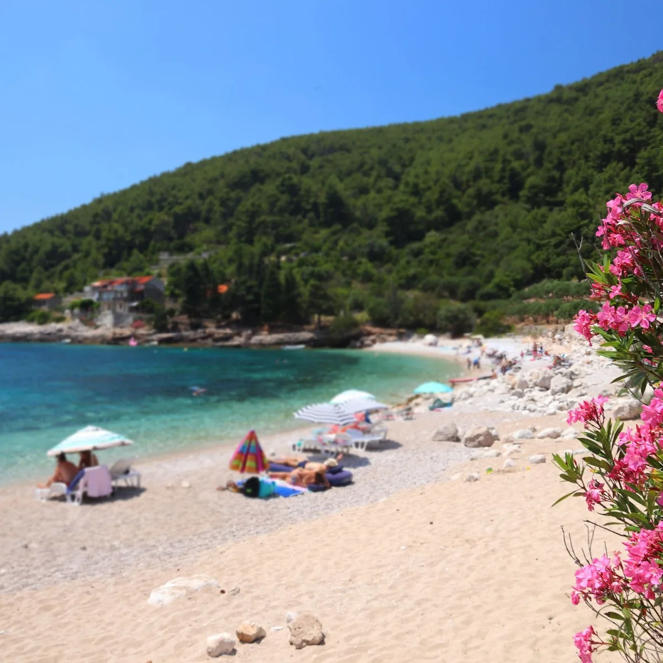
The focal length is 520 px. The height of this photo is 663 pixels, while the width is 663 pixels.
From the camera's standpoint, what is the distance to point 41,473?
1318 cm

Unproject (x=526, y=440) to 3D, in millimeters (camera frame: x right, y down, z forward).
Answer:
(3951, 2214, 10508)

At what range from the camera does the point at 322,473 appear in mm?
10477

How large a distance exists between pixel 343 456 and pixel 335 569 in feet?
22.9

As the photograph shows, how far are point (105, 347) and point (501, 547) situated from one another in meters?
64.9

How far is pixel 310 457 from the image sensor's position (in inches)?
513

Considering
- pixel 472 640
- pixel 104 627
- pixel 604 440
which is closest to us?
pixel 604 440

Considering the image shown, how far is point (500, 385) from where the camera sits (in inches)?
755

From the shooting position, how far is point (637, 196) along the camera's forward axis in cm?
234

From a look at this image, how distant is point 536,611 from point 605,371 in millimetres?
10884

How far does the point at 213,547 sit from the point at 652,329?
7.06 meters

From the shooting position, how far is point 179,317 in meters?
70.9

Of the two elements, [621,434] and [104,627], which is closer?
[621,434]

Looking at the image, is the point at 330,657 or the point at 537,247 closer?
the point at 330,657

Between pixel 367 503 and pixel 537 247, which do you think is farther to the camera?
pixel 537 247

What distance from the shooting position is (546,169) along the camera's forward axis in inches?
1092

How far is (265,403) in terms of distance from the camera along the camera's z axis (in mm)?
23125

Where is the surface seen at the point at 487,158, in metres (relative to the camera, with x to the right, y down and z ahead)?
(21.73, -24.04, 72.12)

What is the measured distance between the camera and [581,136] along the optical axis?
2367 cm

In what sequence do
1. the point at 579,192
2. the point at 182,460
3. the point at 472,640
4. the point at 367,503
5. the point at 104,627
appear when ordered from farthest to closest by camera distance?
the point at 182,460, the point at 579,192, the point at 367,503, the point at 104,627, the point at 472,640

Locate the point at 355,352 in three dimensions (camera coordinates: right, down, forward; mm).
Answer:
(2474, 2133, 53312)

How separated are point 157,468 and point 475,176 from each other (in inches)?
2695

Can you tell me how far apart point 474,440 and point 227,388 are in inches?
755
